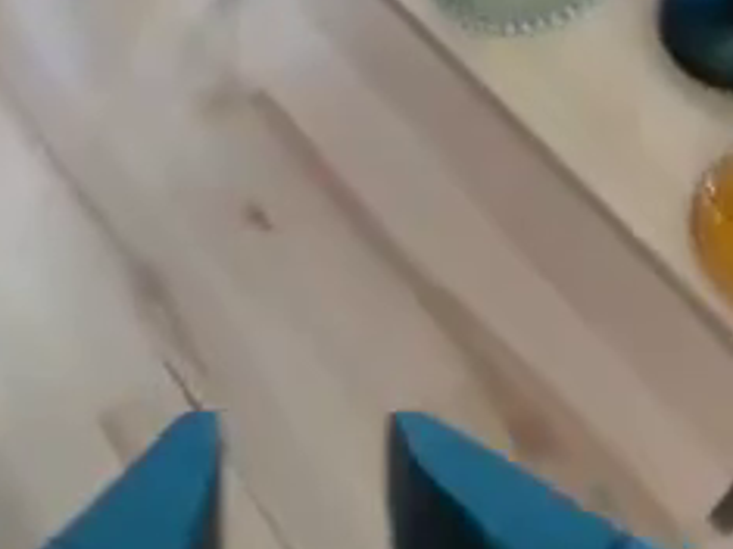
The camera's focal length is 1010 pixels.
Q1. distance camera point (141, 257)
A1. About 53.5 cm.

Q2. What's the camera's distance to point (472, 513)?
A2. Maybe 8.3 cm.

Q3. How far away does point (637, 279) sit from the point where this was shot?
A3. About 50.3 cm from the camera.

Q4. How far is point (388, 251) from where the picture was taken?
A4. Roughly 52.3 cm from the viewpoint.

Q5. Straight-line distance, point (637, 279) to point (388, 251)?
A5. That's roughly 11.9 cm.

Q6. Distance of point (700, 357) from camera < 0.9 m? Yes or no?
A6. yes

